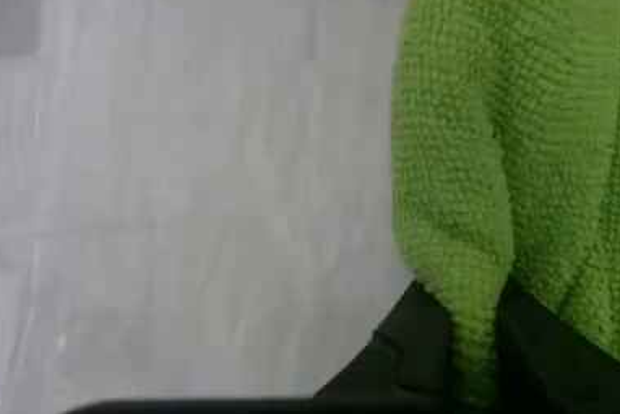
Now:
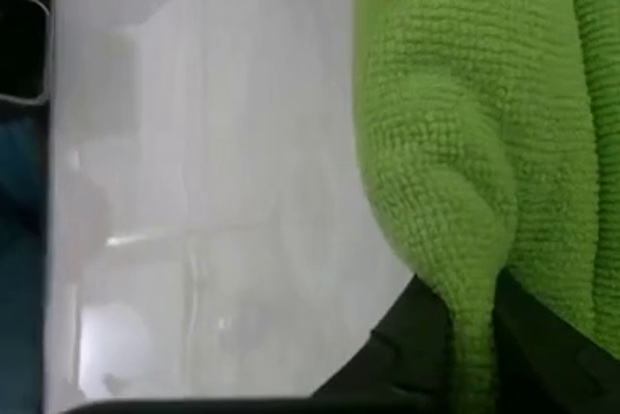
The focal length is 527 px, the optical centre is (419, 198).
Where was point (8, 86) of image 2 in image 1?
out of view
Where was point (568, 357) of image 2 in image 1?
on the gripper
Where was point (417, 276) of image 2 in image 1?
on the gripper
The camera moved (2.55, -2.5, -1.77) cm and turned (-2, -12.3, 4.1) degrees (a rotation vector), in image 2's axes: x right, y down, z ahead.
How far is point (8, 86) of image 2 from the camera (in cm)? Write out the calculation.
Match in image 1: out of view, so can't triangulate
Estimated depth ~ 19.6 cm
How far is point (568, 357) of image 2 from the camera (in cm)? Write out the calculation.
Match in image 1: it moves with the camera, so can't triangulate
Estimated depth ~ 6.8 cm
